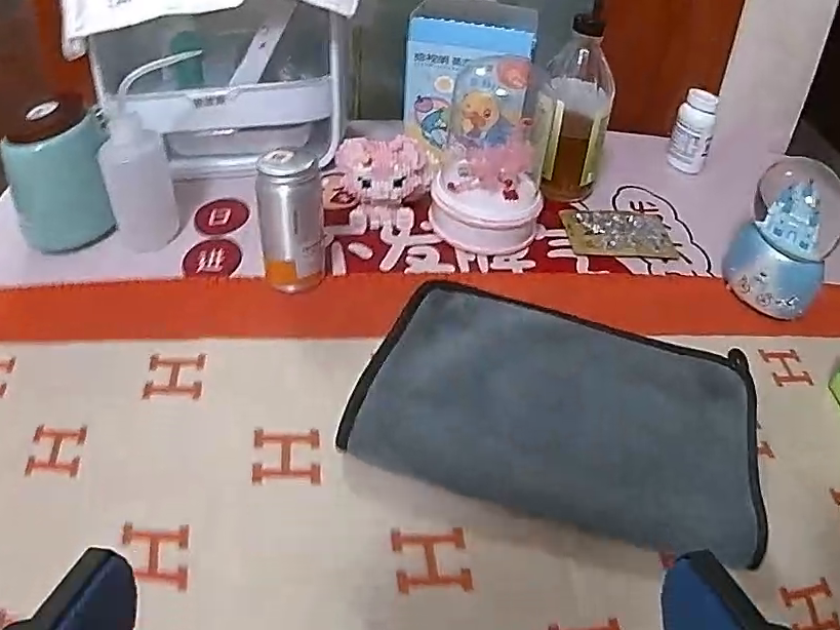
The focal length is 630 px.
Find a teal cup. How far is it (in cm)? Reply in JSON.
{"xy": [56, 186], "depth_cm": 50.7}
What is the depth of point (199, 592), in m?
0.36
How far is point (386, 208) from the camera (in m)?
0.59
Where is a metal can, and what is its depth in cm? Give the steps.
Pixel: (290, 222)
Edges: (257, 222), (323, 217)
Apparent span = sqrt((323 - 257)^2 + (222 - 217)^2) = 66 px
Actual span ≈ 5.2 cm
Distance = focal length * actual span / apparent span = 630 * 5.2 / 66 = 49.6 cm
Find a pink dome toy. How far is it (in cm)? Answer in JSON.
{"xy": [487, 163], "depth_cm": 54.1}
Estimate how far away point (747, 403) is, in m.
0.44
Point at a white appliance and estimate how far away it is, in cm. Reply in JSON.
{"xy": [221, 30], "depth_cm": 52.3}
